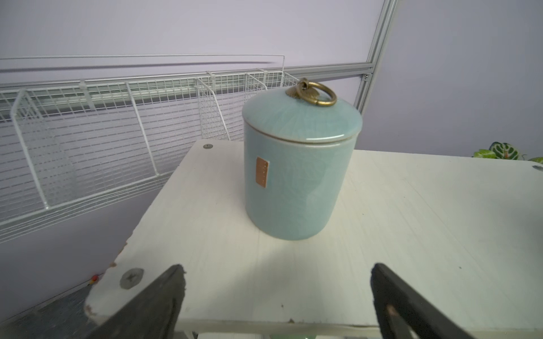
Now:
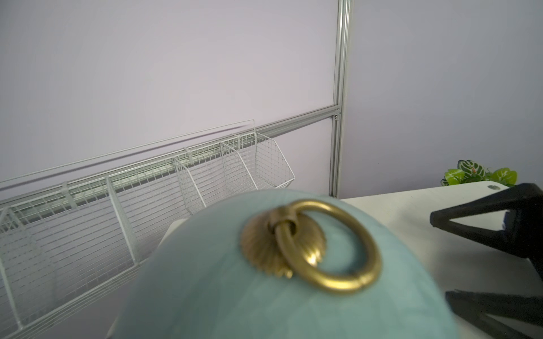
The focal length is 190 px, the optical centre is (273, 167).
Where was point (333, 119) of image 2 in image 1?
[363, 80]
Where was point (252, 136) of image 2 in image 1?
[279, 75]
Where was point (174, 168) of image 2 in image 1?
[195, 91]
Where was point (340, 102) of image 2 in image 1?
[375, 61]
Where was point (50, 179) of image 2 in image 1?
[68, 71]
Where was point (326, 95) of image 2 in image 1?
[362, 51]
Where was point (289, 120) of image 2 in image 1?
[319, 67]
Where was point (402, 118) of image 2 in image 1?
[441, 88]
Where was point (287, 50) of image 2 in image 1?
out of view
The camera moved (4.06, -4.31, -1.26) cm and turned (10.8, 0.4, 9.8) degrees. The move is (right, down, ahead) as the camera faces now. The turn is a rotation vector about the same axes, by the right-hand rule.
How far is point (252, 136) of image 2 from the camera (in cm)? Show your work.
Match in image 1: (279, 75)
Lens distortion: small, but non-square pixels can throw off triangulation
Depth: about 54.6 cm
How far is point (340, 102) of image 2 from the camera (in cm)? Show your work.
Match in image 1: (375, 61)
Lens distortion: small, but non-square pixels can throw off triangulation
Depth: about 75.5 cm
